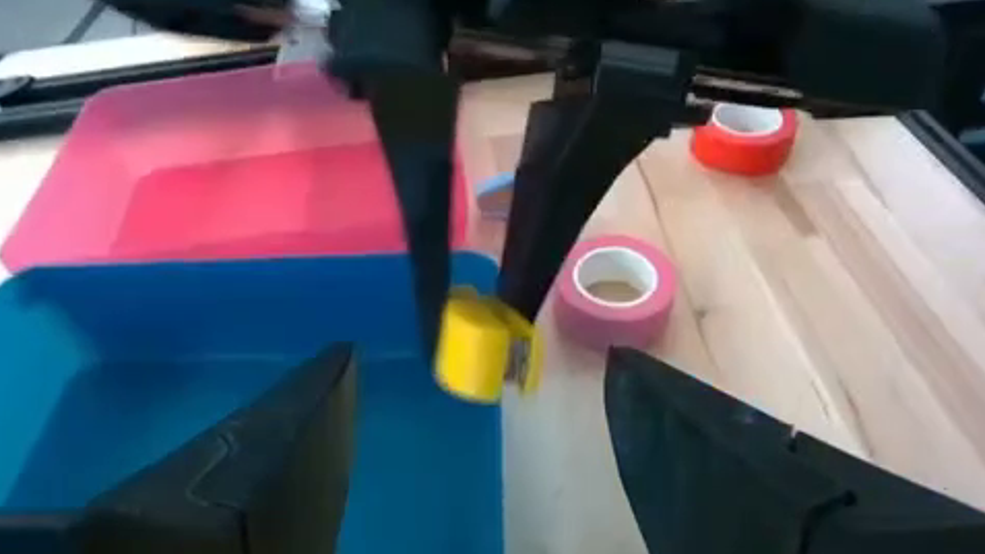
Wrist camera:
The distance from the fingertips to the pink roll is 239 mm.
